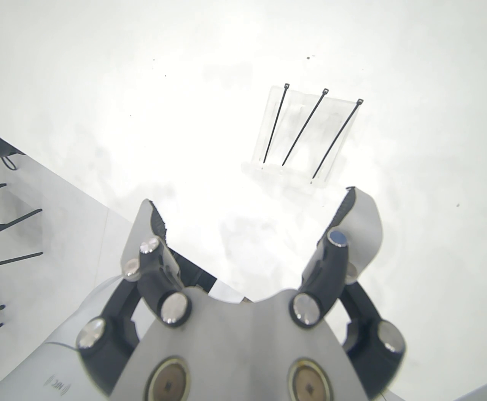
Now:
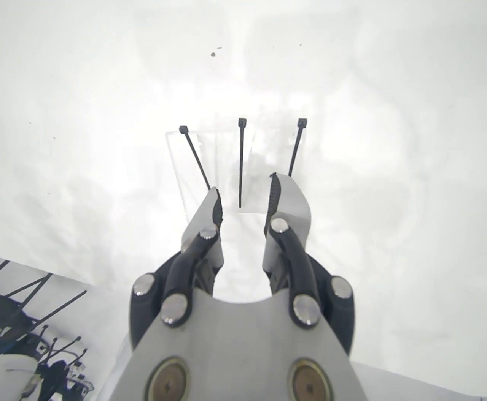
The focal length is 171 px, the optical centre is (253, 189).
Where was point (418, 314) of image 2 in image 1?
[390, 300]
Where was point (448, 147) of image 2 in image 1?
[435, 161]
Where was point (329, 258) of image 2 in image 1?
hidden
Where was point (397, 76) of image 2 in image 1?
[414, 108]
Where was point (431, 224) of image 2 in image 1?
[415, 217]
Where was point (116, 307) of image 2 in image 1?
[67, 281]
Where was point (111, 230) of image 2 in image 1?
[170, 163]
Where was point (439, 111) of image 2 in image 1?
[433, 137]
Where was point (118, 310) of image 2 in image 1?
[67, 284]
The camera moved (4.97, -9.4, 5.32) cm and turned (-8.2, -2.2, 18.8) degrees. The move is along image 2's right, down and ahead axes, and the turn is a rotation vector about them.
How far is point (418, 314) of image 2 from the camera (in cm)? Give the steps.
Same point in image 1: (390, 300)
Lens distortion: small
With the camera's turn undone = (390, 300) rotated by (8.2, 2.2, -18.8) degrees = (417, 223)
Disparity in y = 223 - 314 = -91 px
Pixels from centre = 223 - 189 = 34 px
Depth = (focal length * move down - pixels from centre * move ahead) / disparity = (171 * (-9.4) - 34 * 5.32) / (-91) = (-1607.4 - 180.88) / (-91) = -1788.28 / (-91) = 19.7 cm
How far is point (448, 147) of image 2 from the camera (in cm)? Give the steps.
Same point in image 1: (435, 161)
Lens distortion: small
With the camera's turn undone = (435, 161) rotated by (8.2, 2.2, -18.8) degrees = (436, 68)
Disparity in y = 68 - 147 = -79 px
Pixels from centre = 68 - 189 = -121 px
Depth = (focal length * move down - pixels from centre * move ahead) / disparity = (171 * (-9.4) - (-121) * 5.32) / (-79) = (-1607.4 - (-643.72)) / (-79) = -963.68 / (-79) = 12.2 cm
